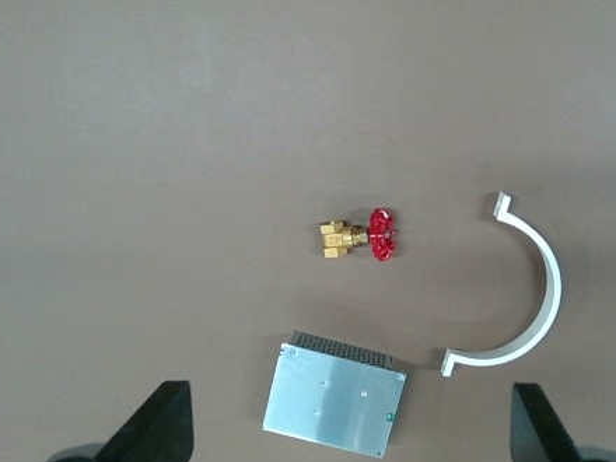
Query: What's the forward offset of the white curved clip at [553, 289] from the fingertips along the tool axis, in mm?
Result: ~382 millimetres
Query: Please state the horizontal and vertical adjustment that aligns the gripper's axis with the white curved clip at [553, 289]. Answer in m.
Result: Right 0.180 metres; down 0.054 metres
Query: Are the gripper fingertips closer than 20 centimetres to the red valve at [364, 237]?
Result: No
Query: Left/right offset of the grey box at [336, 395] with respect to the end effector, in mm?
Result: Left 40 millimetres
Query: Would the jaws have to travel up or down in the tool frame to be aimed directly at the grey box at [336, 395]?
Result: Down
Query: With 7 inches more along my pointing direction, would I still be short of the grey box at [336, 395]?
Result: Yes
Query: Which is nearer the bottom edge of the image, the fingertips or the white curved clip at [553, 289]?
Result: The fingertips
